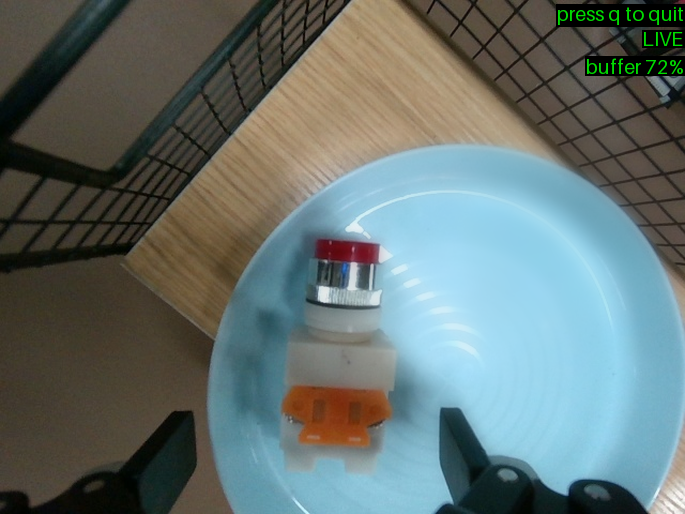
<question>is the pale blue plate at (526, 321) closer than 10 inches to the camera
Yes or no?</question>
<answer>yes</answer>
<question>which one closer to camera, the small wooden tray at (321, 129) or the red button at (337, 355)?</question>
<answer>the red button</answer>
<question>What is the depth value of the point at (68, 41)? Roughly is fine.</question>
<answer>3 inches</answer>
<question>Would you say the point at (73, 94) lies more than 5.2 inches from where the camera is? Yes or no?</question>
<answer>yes</answer>
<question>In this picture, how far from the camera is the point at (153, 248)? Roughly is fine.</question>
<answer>6 inches</answer>
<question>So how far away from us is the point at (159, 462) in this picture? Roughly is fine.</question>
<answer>5 inches</answer>
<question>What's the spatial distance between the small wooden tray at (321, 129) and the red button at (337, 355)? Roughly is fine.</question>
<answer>3 inches</answer>
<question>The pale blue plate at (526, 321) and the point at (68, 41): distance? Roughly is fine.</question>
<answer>7 inches</answer>
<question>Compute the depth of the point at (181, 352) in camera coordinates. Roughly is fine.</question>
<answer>13 inches</answer>
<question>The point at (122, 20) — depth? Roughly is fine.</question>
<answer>12 inches</answer>
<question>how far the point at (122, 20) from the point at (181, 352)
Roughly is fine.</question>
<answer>10 inches</answer>
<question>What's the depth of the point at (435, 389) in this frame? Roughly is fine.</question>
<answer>7 inches</answer>
